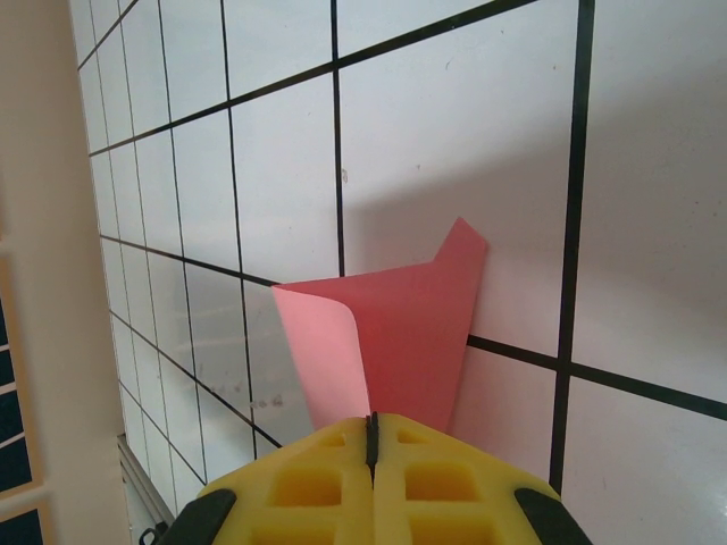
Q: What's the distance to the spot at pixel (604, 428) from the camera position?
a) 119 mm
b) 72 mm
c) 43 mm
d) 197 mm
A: a
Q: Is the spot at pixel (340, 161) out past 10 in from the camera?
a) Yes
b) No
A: b
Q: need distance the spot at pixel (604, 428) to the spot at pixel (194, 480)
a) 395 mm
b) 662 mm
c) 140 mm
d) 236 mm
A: a
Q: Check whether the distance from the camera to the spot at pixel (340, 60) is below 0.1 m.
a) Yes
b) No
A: b
